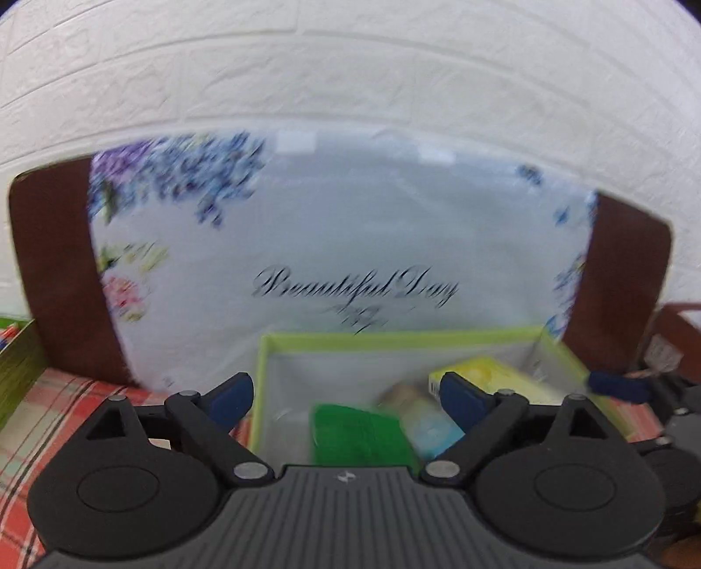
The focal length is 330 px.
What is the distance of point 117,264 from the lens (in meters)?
0.241

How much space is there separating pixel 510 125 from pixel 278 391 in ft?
1.066

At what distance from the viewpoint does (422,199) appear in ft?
0.800

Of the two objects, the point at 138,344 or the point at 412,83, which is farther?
the point at 138,344

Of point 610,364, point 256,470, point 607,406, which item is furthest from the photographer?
point 610,364

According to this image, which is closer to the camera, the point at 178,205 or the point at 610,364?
the point at 178,205

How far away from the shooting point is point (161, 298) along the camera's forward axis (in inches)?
10.22

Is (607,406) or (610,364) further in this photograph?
(610,364)

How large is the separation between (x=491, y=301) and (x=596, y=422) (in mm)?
231

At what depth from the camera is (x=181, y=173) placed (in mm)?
218

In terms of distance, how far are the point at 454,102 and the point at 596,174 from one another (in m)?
0.186

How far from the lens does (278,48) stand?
0.665ft

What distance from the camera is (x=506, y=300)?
288 mm

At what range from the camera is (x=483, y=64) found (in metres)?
0.215

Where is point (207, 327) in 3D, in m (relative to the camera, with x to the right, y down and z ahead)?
(-0.127, 0.028, 0.276)

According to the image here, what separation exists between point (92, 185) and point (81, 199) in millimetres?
20

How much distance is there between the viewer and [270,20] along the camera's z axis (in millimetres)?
190

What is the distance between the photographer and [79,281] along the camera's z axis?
247 millimetres

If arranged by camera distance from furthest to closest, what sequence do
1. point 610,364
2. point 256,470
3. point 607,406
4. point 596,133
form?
point 610,364, point 596,133, point 607,406, point 256,470

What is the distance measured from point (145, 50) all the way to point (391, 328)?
1.139 ft

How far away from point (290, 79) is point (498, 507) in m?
0.281

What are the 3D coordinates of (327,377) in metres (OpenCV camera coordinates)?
(-0.017, 0.072, 0.284)

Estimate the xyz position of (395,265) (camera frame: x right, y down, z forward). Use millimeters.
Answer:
(40, -25, 265)
